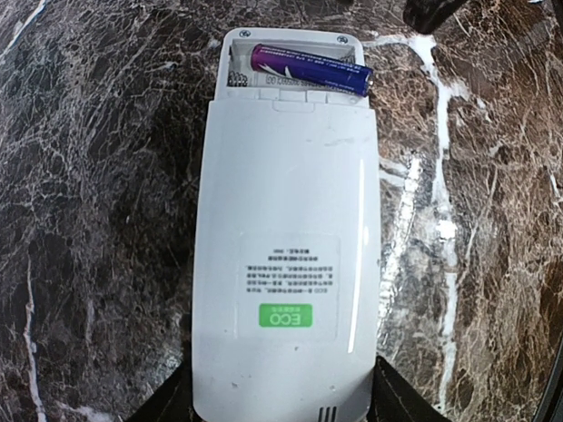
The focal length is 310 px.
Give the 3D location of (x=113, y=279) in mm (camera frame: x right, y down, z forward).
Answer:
(-60, 25, 99)

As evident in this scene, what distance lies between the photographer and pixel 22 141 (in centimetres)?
10.6

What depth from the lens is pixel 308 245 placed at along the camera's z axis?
8.6 cm

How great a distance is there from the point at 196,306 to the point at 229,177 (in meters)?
0.04

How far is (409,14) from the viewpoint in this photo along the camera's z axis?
6.8cm

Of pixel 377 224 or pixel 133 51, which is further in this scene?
pixel 133 51

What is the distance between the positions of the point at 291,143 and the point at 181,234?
48mm

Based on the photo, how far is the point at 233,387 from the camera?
0.08m

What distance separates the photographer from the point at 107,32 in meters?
0.12

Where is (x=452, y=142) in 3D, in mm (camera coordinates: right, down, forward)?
(70, -28, 113)

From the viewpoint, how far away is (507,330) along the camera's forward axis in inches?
3.98

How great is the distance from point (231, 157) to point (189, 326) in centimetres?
5.8

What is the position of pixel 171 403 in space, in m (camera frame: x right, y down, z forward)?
(-0.030, 0.052, 0.070)

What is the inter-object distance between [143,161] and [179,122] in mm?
20

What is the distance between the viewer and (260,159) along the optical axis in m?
0.09

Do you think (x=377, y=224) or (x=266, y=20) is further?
(x=266, y=20)

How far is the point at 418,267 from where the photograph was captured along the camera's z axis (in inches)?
4.11

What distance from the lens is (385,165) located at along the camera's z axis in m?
0.11

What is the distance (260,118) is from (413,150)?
6.1 centimetres

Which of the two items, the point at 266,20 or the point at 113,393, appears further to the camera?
the point at 266,20
